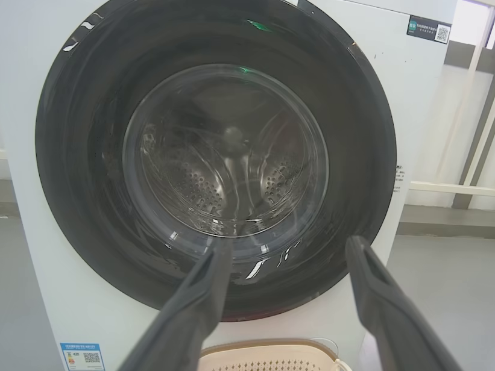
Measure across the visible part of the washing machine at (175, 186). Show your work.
Physical span ≈ 57.6 cm
Endpoints: (14, 186), (407, 186)
Span in the image = 407 − 14 = 393 px
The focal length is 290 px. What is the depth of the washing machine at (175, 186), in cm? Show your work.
Distance = focal length × physical span ÷ span in the image = 290 × 57.6 ÷ 393 = 42.5 cm
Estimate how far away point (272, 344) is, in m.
0.552
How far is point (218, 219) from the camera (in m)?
0.511
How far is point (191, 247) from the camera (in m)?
0.486
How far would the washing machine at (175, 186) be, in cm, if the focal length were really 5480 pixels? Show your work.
Distance = focal length × physical span ÷ span in the image = 5480 × 57.6 ÷ 393 = 803.2 cm
